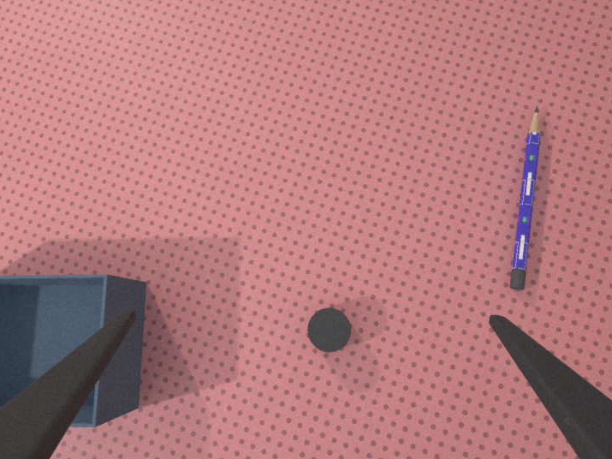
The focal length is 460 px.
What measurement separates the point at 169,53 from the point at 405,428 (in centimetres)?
36.8

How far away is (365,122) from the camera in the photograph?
0.386 meters

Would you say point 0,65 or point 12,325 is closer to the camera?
point 12,325

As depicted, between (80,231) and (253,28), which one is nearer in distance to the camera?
(80,231)

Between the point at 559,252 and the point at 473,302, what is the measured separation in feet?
0.253

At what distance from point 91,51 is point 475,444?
45.6 centimetres

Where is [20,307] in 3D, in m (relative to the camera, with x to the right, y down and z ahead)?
(-0.232, 0.064, 0.373)

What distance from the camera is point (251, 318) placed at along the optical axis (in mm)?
361

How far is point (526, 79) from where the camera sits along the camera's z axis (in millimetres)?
383

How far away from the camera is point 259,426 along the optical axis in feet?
1.132

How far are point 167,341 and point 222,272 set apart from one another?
0.224 ft

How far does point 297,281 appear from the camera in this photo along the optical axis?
364 millimetres

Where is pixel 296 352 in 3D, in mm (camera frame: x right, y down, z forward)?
(-7, 95, 354)

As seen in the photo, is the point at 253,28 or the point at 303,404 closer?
the point at 303,404

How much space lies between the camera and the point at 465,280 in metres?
0.355

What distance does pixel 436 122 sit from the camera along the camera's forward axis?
382 millimetres

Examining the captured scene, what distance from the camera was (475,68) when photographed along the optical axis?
0.388m
